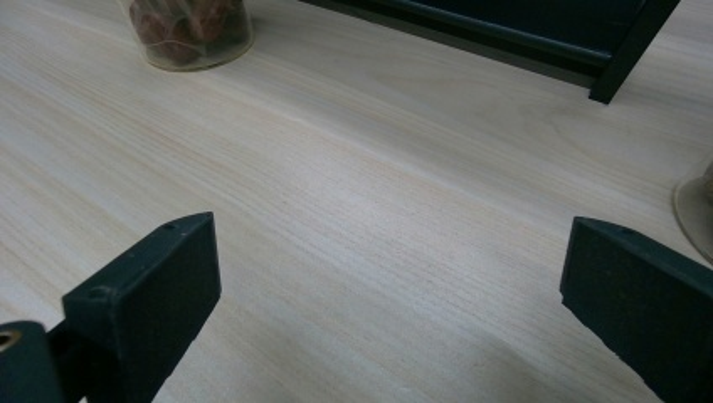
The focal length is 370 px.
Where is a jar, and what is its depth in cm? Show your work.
Position in the image: (192, 32)
Endpoints: (135, 35), (251, 35)
Span in pixels = 251 - 135 = 116 px
Real span ≈ 5.9 cm
Depth = focal length · real span / span in pixels = 370 · 5.9 / 116 = 18.8 cm
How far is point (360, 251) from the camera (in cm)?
12.9
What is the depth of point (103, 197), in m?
0.144
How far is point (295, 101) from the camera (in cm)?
18.2
